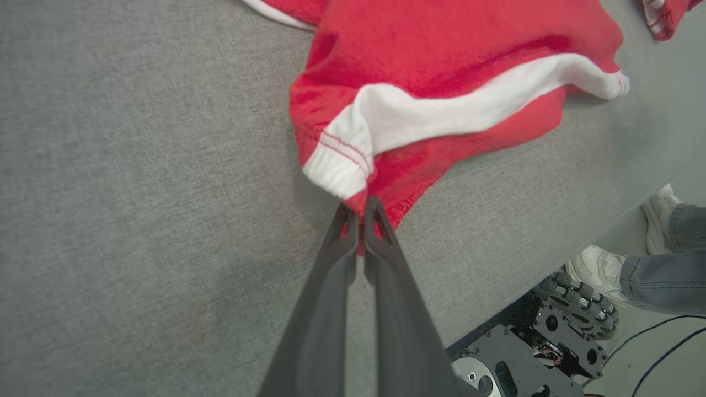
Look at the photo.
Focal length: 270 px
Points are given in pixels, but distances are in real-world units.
[INFO] distance the spot at [442, 228] to the spot at [271, 87]: 0.13 m
[INFO] more distant: the spot at [223, 64] or the spot at [442, 228]: the spot at [442, 228]
[INFO] the spot at [545, 330] depth value: 0.39 m
[INFO] the spot at [583, 34] rearward offset from the spot at [234, 132]: 0.04 m
